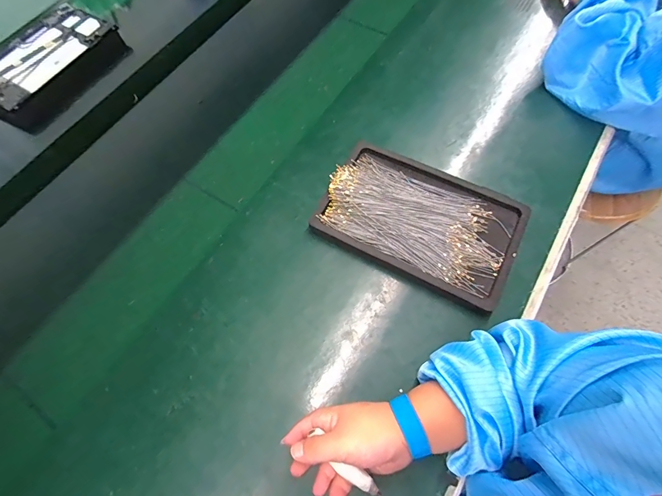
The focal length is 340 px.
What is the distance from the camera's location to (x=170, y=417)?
0.386 metres

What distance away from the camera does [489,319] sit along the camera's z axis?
39.5cm

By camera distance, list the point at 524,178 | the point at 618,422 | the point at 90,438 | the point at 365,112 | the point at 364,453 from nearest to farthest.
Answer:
the point at 618,422, the point at 364,453, the point at 90,438, the point at 524,178, the point at 365,112

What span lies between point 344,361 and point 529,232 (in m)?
0.282

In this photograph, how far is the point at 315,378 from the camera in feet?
1.290

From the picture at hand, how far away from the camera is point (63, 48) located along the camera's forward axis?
0.615 meters

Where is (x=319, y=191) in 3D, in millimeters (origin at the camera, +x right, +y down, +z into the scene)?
(-16, -81, 488)

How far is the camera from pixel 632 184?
69.2 cm

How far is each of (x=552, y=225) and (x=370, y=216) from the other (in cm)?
23.3

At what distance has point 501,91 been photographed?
1.800ft

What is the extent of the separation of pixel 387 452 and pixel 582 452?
0.483 feet

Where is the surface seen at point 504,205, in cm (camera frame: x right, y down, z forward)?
(22.4, -5.6, 44.5)

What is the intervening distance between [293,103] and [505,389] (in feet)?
1.617

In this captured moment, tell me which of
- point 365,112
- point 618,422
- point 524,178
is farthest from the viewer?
point 365,112

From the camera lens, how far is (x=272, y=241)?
0.460m

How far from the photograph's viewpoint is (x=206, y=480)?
35.9 centimetres

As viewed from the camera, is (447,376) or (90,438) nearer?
(447,376)

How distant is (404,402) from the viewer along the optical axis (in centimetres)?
32.0

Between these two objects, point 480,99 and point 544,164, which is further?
point 480,99

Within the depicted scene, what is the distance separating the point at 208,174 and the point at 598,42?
0.602 meters

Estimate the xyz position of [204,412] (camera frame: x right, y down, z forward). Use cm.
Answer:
(-14.2, 18.4, 38.7)

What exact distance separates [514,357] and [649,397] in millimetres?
115

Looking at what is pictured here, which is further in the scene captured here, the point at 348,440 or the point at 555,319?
the point at 555,319
